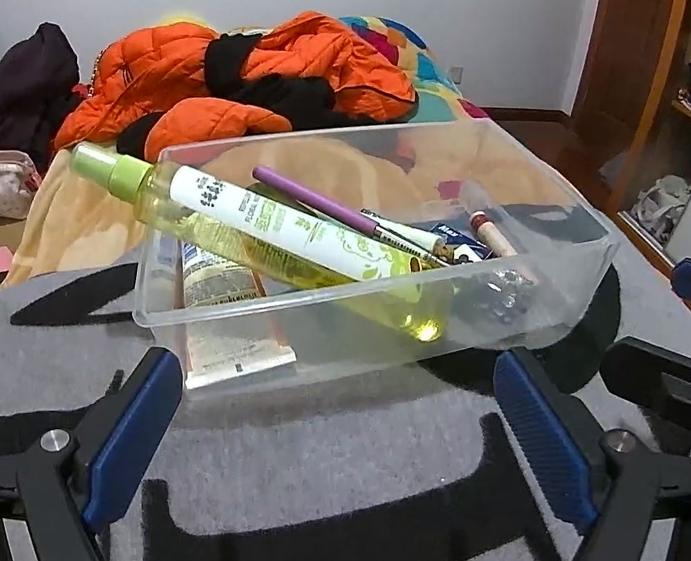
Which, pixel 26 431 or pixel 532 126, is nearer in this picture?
pixel 26 431

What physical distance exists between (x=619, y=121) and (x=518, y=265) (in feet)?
7.447

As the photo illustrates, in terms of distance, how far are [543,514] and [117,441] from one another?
19.4cm

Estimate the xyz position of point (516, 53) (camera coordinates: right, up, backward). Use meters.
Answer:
(0.931, 1.199, -1.928)

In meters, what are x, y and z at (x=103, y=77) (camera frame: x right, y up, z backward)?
(-0.472, 0.382, -0.662)

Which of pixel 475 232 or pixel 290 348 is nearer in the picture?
pixel 290 348

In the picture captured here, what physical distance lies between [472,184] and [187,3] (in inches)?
62.17

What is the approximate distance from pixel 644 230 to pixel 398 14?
1381mm

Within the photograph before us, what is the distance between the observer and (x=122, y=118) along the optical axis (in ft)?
2.058

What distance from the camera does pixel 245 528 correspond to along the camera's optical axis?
0.548 feet

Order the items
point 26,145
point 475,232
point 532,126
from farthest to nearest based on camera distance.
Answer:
1. point 532,126
2. point 26,145
3. point 475,232

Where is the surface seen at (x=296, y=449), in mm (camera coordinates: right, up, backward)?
(-24, -84, -198)

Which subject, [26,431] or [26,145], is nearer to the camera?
[26,431]

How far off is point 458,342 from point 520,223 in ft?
0.395

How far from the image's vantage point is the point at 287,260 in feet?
0.662

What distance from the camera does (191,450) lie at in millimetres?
188

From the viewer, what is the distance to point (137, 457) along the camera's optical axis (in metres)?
0.080

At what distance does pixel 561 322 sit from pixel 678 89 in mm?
1459

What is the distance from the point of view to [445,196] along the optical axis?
0.350m

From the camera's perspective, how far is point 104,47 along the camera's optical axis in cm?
132.6

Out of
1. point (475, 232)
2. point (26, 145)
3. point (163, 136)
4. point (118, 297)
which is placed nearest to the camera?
point (118, 297)

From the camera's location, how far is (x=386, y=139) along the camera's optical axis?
302 mm

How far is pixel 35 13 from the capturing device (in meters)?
1.092
